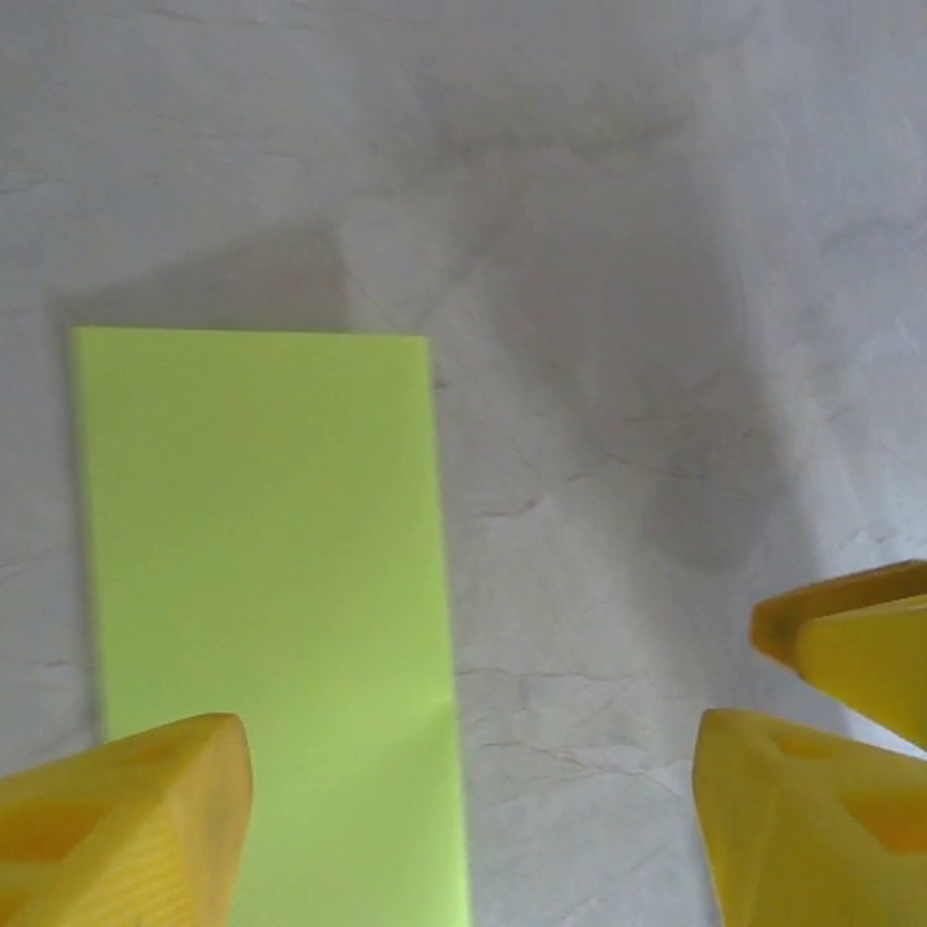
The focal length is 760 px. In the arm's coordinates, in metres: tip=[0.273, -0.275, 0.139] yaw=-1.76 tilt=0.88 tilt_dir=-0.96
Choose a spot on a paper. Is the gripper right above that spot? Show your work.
Paper: pixel (267, 551)
Going straight down, the gripper lands at: (153, 664)
Offset right in the image ≈ 0.028 m
Offset up in the image ≈ 0.028 m
Image right, in the arm's axes = (cos(yaw), sin(yaw)) = (cos(-1.76), sin(-1.76)) = (-0.188, -0.982)
Image up, in the arm's axes = (-sin(yaw), cos(yaw)) = (0.982, -0.188)
Move = offset right × image right + offset up × image up = 0.028 × (-0.188, -0.982) + 0.028 × (0.982, -0.188) = (0.022, -0.033) m
Goal = tip + move = (0.273, -0.275) + (0.022, -0.033) = (0.295, -0.308) m
Distance to move = √(0.022² + (-0.033)²) = 0.040 m
Lined up (within 0.02 m)? 0.040 ≥ 0.02, so no
